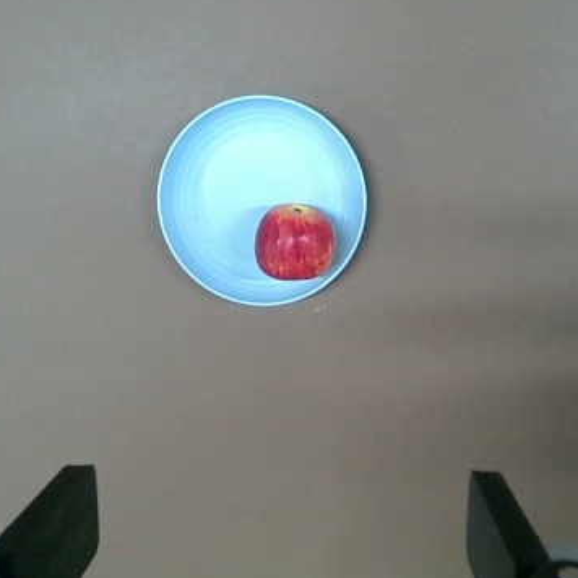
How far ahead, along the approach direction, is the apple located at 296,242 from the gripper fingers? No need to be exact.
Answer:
40 cm
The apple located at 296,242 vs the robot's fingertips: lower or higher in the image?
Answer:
Higher
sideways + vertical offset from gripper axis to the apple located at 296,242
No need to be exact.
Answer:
1 cm left, 5 cm up
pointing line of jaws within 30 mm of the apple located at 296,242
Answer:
No
